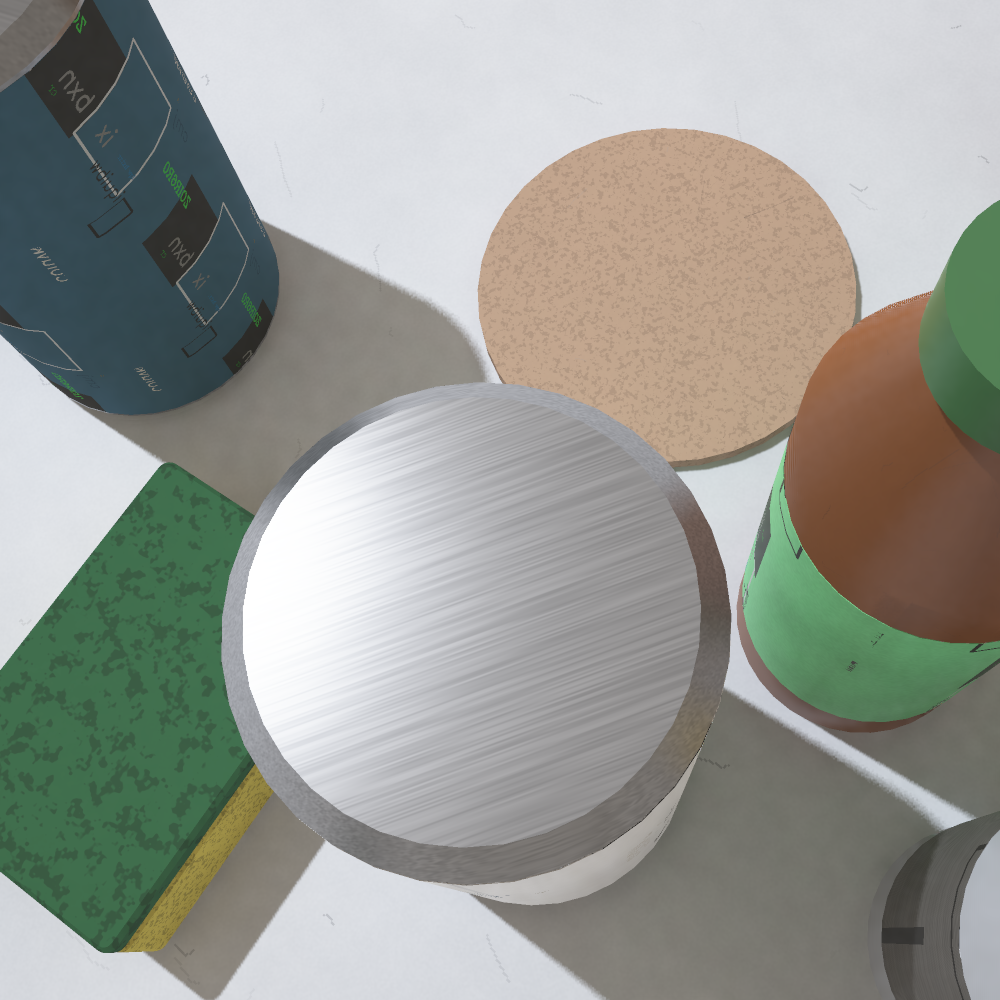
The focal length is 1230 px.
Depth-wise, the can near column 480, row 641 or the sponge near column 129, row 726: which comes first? The can is nearer.
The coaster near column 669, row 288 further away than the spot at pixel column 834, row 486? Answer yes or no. Yes
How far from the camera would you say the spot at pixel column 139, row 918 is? That's 0.238 meters.
